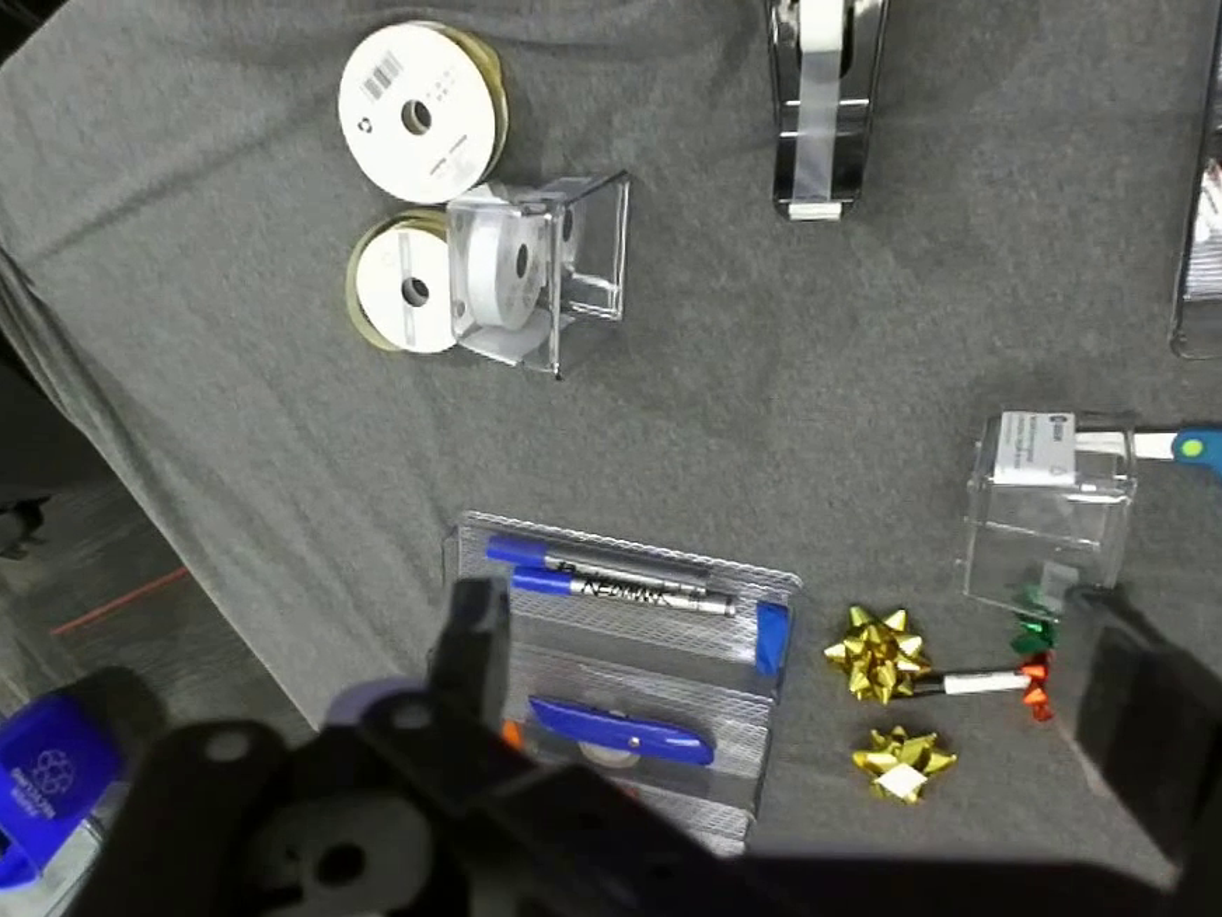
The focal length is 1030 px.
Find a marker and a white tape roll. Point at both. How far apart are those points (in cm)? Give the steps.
Marker: at (534, 579), depth: about 75.6 cm
White tape roll: at (404, 268), depth: about 67.5 cm
Difference in the image plane: about 22.5 cm
Depth difference = 75.6 - 67.5 = 8.1 cm
Distance = sqrt(difference in the image plane^2 + depth difference^2) = sqrt(22.5^2 + 8.1^2) = 23.9 cm
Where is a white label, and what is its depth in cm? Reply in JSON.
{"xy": [1032, 464], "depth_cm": 55.3}
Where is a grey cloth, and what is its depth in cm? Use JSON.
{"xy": [135, 187], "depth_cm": 72.1}
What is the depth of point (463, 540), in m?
0.781
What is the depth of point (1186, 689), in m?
0.127
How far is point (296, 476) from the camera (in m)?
0.805
